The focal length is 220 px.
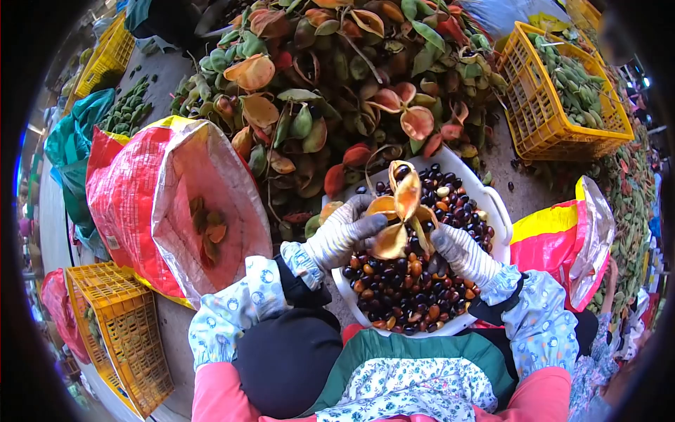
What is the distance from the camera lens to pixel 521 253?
0.405m

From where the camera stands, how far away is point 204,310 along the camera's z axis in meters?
0.221

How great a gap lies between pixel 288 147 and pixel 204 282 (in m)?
0.334

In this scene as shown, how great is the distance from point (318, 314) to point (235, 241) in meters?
0.319

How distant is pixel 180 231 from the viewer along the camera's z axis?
1.139ft

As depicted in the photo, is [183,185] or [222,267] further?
[222,267]

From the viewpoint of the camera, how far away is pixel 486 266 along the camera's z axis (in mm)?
253

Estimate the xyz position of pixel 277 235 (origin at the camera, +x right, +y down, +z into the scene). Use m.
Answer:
(-0.175, 0.059, 0.521)

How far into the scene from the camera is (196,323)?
0.216m

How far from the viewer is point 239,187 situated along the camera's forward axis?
0.401 metres

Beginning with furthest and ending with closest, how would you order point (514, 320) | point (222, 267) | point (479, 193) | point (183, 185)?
point (222, 267) > point (479, 193) > point (183, 185) > point (514, 320)

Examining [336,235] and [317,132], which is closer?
[336,235]

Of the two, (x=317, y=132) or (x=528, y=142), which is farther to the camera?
(x=528, y=142)

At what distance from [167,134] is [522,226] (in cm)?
101.8

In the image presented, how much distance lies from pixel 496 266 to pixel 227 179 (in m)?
0.497

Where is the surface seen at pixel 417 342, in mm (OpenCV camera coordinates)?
(124, 232, 321)

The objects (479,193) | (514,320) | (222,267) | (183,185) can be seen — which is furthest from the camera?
(222,267)

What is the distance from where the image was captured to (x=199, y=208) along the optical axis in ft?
1.573

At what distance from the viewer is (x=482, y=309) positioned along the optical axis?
269 millimetres

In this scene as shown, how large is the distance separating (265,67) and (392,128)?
0.337 m

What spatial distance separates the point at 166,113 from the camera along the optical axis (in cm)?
53.6

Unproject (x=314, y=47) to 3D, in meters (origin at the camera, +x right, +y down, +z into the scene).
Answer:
(-0.070, -0.350, 0.358)

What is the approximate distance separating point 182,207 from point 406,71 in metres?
0.604
